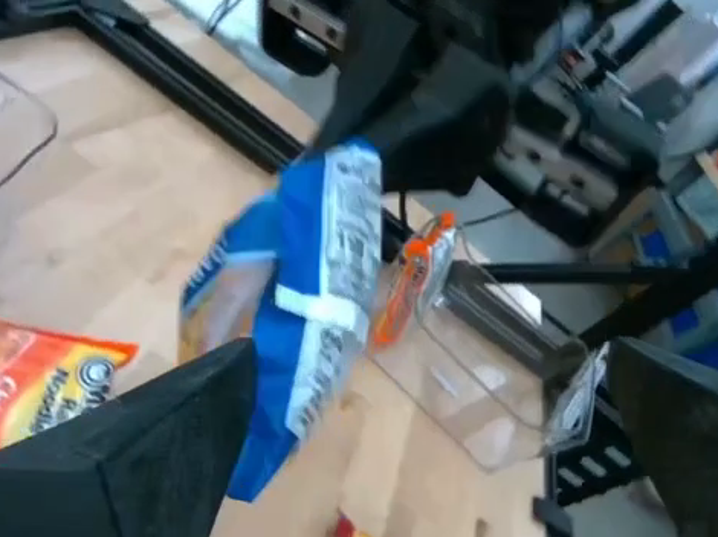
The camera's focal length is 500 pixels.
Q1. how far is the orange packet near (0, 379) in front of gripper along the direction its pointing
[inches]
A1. 5.7

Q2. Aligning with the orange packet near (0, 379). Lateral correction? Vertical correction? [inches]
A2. left: 9.1, down: 3.7

